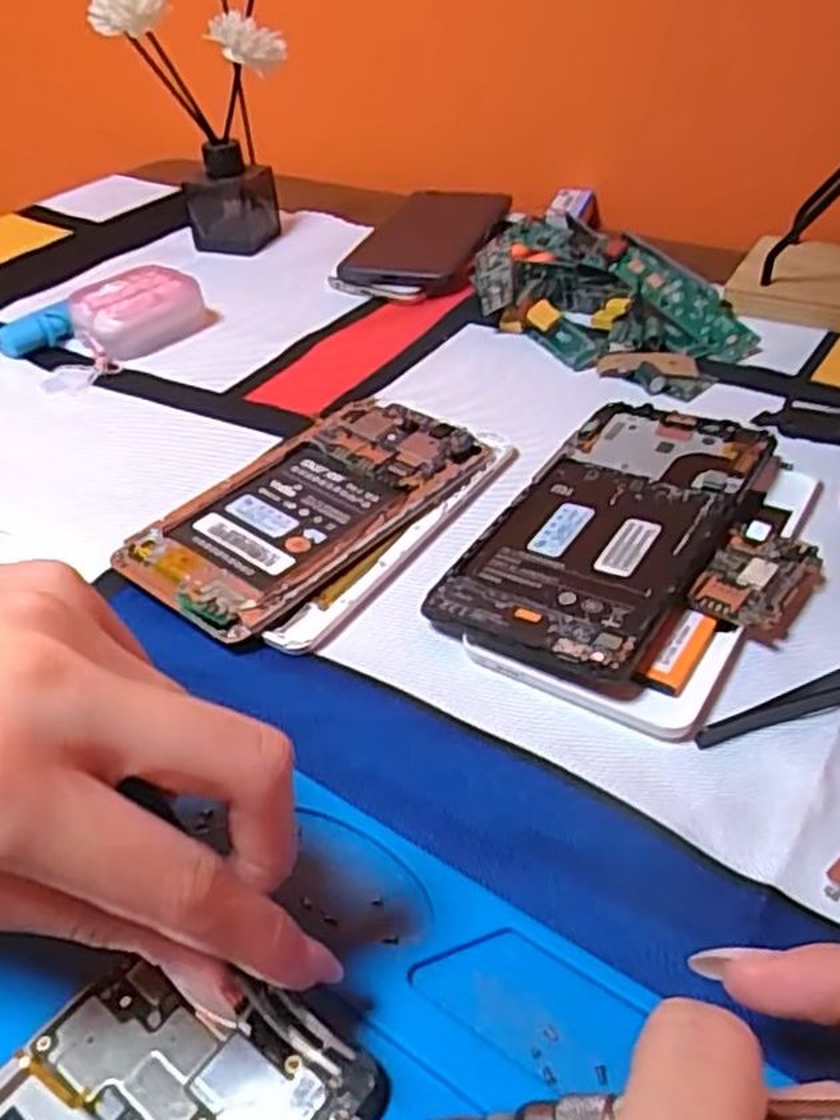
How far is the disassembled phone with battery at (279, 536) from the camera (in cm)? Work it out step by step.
Opposite edges: (164, 606), (451, 424)
True size parallel to the image plane ≈ 13.1 cm
Apparent size = √((451 − 164)² + (606 − 424)²) = 340 px
Focal length ≈ 900 px
Depth = focal length × true size ÷ apparent size = 900 × 13.1 ÷ 340 = 34.7 cm
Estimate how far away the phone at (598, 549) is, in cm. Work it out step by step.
Opposite edges: (681, 413), (516, 663)
True size parallel to the image plane ≈ 10.8 cm
Apparent size = √((681 − 516)² + (663 − 413)²) = 300 px
Depth = focal length × true size ÷ apparent size = 900 × 10.8 ÷ 300 = 32.4 cm
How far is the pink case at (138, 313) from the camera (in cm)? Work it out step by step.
Opposite edges: (75, 336), (200, 287)
True size parallel to the image plane ≈ 7.2 cm
Apparent size = √((200 − 75)² + (336 − 287)²) = 134 px
Depth = focal length × true size ÷ apparent size = 900 × 7.2 ÷ 134 = 48.4 cm
